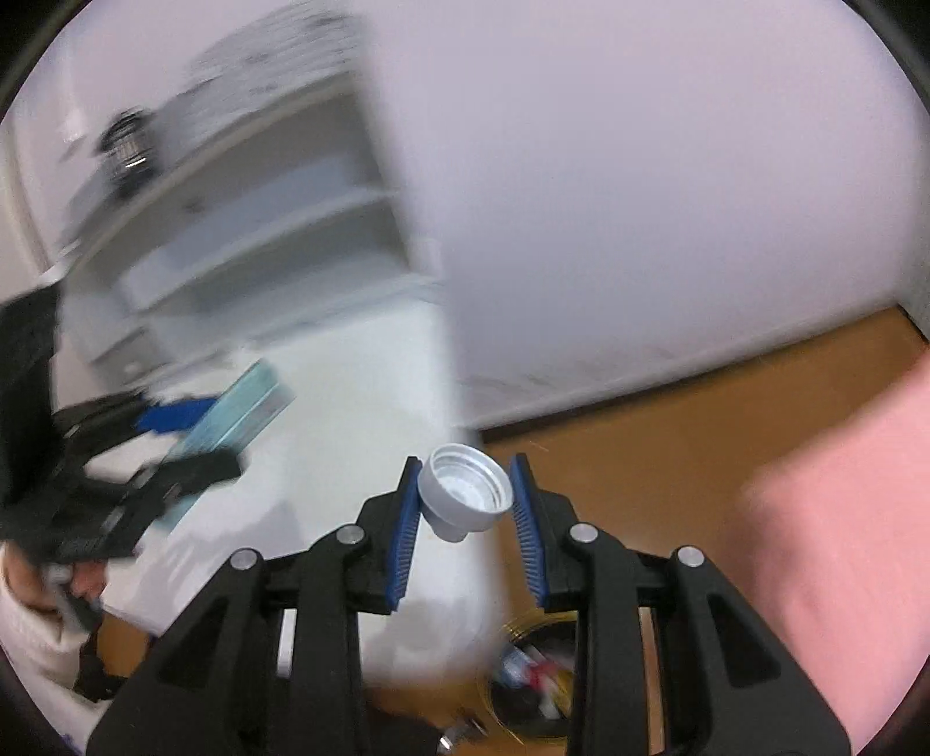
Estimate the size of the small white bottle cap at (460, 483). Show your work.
Actual size ≈ 3.2 cm
Opposite edges: (444, 445), (481, 532)
Apparent size = √((481 - 444)² + (532 - 445)²) = 95 px
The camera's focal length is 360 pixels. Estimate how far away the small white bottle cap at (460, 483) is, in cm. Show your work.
Depth = focal length · actual size / apparent size = 360 · 3.2 / 95 = 12.1 cm
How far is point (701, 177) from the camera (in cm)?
52.3
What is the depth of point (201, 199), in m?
0.432
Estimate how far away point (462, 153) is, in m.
0.482
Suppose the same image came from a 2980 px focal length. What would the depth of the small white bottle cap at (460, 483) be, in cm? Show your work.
Depth = focal length · actual size / apparent size = 2980 · 3.2 / 95 = 100.4 cm
